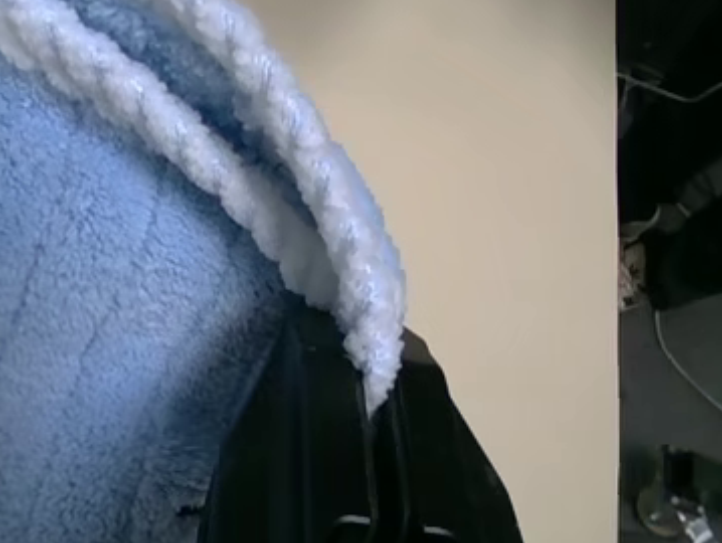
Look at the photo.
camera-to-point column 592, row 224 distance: 31.1 centimeters
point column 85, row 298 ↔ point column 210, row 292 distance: 2.0 centimeters
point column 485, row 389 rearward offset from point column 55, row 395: 13.5 centimeters
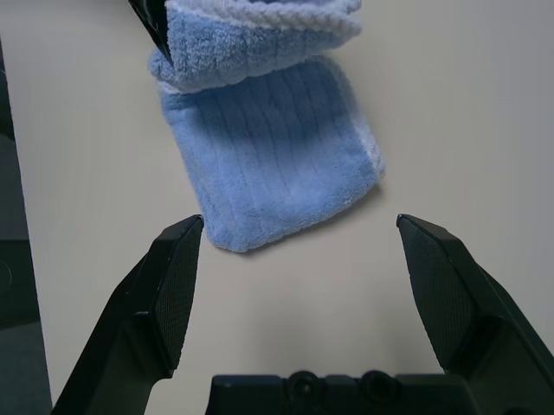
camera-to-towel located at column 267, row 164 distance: 24.3 centimeters
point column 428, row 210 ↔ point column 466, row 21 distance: 16.6 centimeters
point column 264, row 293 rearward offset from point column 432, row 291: 15.3 centimeters
